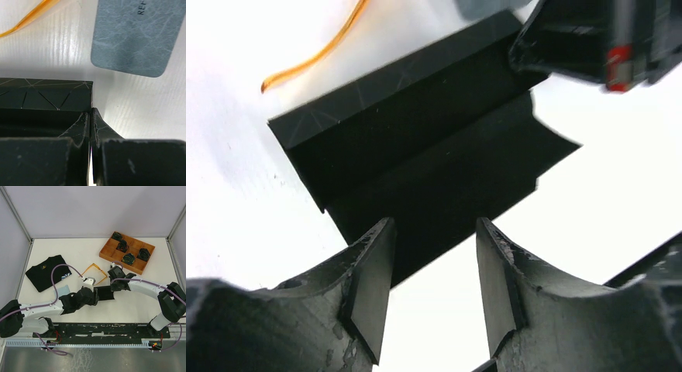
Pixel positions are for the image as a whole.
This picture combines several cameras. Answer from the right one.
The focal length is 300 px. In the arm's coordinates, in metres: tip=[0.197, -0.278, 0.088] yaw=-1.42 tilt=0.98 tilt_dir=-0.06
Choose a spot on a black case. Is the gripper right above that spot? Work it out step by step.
Black case: at (418, 147)
Spot straight below the gripper: (405, 218)
Error right in the picture: about 0.004 m
Error up in the picture: about 0.048 m
Picture right, in the arm's axes = (cos(yaw), sin(yaw)) = (cos(-1.42), sin(-1.42)) = (0.150, -0.989)
Picture up, in the arm's axes = (-sin(yaw), cos(yaw)) = (0.989, 0.150)
Move = error right * picture right + error up * picture up = 0.004 * (0.150, -0.989) + 0.048 * (0.989, 0.150) = (0.048, 0.003) m
Target = tip + move = (0.197, -0.278) + (0.048, 0.003) = (0.245, -0.275) m
Distance to move = sqrt(0.048^2 + 0.003^2) = 0.048 m
Lined up (within 0.02 m)? 0.048 >= 0.02, so no
